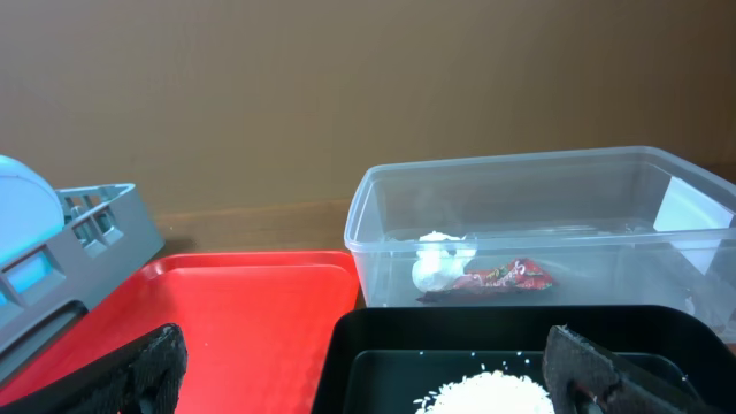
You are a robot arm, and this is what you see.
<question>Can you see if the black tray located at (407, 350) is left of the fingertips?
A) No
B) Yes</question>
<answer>A) No</answer>
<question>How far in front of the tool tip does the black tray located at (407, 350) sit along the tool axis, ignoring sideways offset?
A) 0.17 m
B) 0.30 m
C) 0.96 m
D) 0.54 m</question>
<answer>A) 0.17 m</answer>
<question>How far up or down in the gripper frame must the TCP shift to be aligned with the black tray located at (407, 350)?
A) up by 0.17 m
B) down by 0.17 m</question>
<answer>B) down by 0.17 m</answer>
